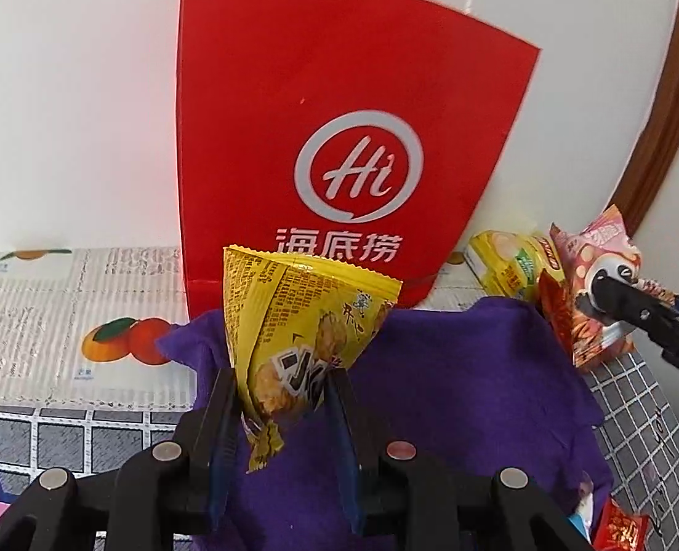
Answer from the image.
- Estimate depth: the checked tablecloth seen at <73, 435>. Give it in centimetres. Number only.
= 19.4
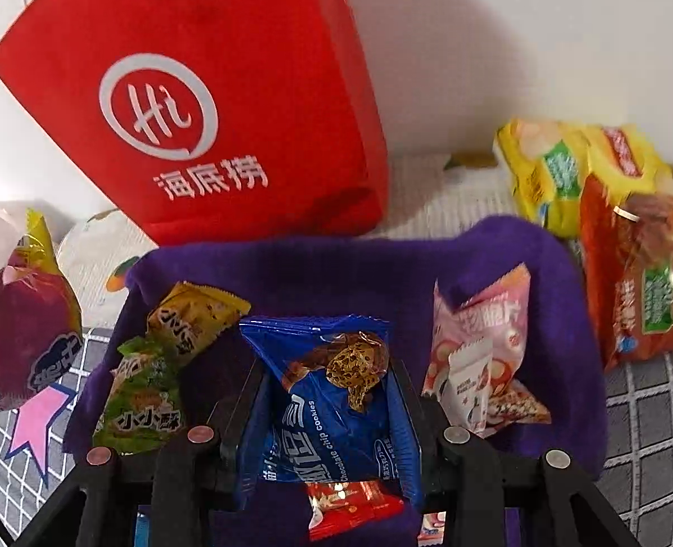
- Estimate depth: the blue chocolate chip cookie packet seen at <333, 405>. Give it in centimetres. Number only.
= 10.3
